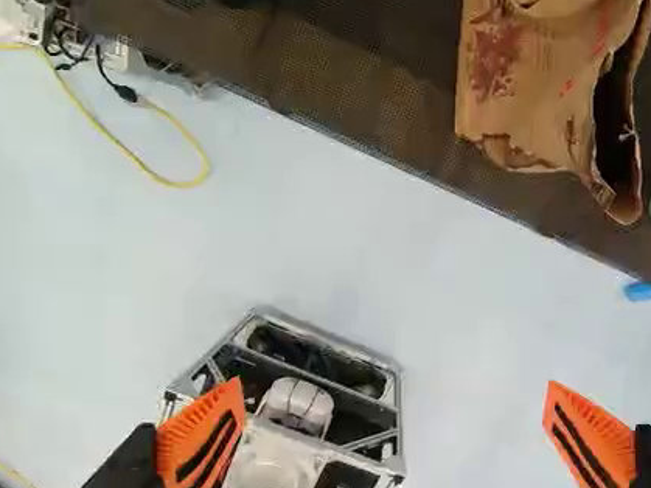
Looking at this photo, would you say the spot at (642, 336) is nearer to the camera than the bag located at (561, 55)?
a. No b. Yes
a
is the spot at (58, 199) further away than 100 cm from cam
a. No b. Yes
b
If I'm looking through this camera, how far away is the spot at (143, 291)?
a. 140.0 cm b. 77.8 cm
a
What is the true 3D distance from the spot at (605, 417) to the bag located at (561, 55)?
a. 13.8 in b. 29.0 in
a
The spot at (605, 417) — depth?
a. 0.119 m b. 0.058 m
a
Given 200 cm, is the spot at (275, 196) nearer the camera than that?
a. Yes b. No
a
